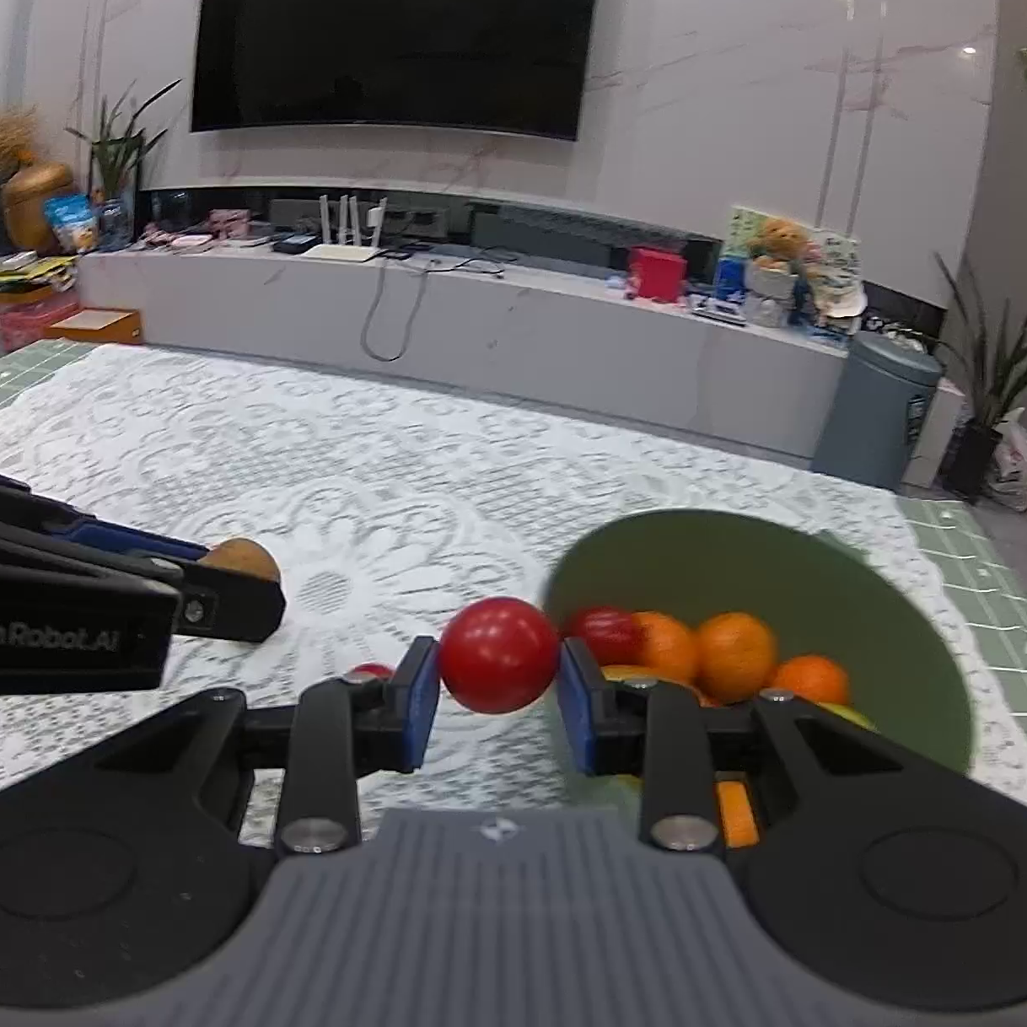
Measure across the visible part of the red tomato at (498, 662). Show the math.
Real span ~ 2.7 cm
Opposite edges: (495, 714), (502, 597)
Apparent span = sqrt((502 - 495)**2 + (714 - 597)**2) = 117 px
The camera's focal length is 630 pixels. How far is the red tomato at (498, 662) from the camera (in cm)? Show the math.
Depth = focal length * real span / apparent span = 630 * 2.7 / 117 = 14.5 cm
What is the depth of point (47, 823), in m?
0.047
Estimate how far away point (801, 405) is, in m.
1.503
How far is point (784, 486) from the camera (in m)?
0.525
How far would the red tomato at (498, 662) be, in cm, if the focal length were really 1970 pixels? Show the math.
Depth = focal length * real span / apparent span = 1970 * 2.7 / 117 = 45.5 cm
